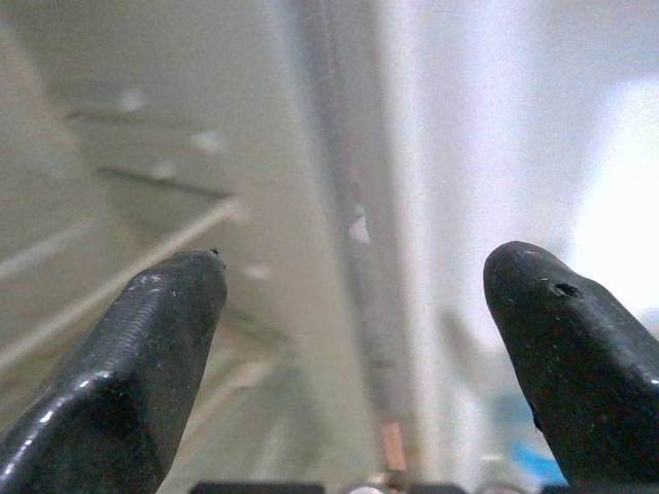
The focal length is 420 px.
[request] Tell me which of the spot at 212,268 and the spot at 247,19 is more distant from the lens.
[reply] The spot at 247,19 is the more distant one.
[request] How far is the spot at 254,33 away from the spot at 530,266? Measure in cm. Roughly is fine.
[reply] roughly 20 centimetres
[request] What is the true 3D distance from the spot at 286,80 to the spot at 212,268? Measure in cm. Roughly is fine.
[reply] Approximately 17 centimetres.
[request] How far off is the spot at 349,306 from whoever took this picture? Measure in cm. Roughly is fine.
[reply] About 33 centimetres from the camera.
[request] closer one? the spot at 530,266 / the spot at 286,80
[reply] The spot at 530,266 is nearer.
